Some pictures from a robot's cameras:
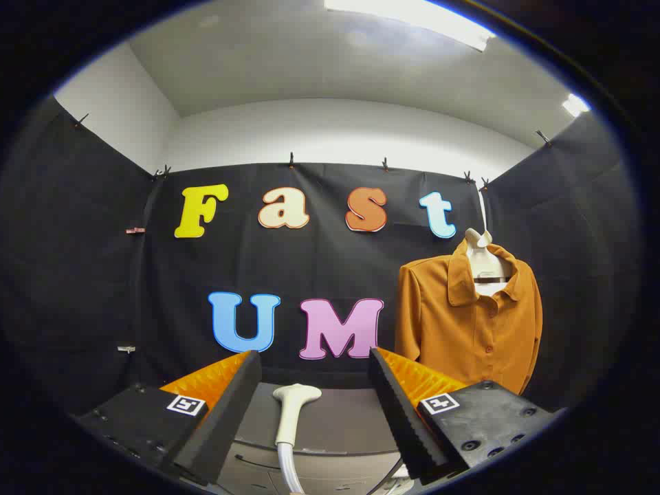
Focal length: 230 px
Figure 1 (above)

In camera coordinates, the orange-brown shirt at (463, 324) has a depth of 39.2 cm.
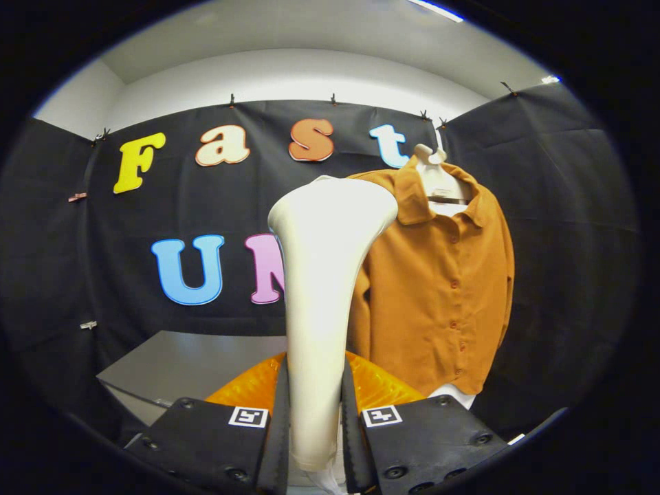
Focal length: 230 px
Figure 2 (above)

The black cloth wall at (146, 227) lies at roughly 73.4 cm from the camera.
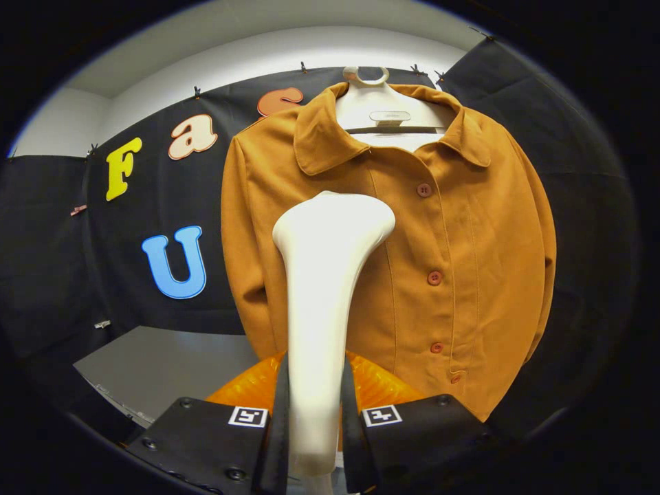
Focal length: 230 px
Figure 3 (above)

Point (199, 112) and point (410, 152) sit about 102.1 cm from each other.
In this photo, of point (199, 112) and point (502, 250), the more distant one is point (199, 112).
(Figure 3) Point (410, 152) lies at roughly 18.6 cm from the camera.
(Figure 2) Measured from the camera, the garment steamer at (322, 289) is 11.7 cm away.
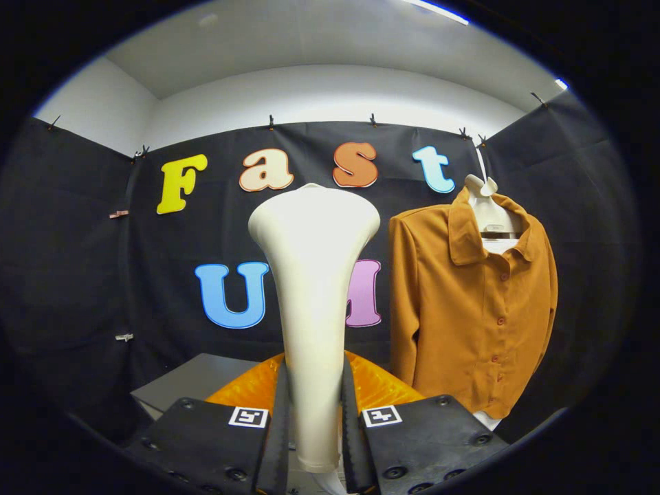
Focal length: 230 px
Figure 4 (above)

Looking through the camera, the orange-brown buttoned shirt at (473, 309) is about 33.4 cm away.
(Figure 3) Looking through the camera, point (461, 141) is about 18.5 cm away.
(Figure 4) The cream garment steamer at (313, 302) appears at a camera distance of 11.2 cm.
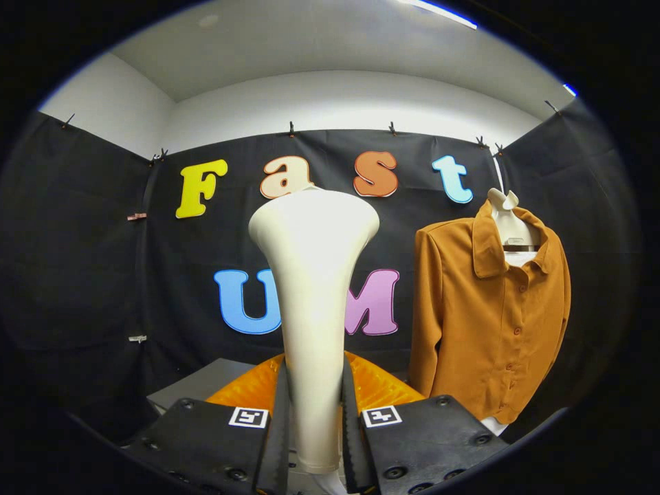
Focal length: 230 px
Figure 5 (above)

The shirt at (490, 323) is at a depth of 31.7 cm.
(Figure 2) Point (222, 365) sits 36.7 cm from the camera.
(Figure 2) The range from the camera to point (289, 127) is 88.6 cm.
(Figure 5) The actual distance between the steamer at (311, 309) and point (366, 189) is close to 91.1 cm.
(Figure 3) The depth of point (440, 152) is 19.8 cm.
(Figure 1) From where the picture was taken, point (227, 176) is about 109.5 cm away.
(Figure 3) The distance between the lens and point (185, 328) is 78.2 cm.
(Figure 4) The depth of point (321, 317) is 11.1 cm.
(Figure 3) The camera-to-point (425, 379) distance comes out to 21.6 cm.
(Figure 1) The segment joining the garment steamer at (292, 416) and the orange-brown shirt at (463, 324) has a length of 41.1 cm.
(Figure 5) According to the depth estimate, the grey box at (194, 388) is 36.2 cm from the camera.
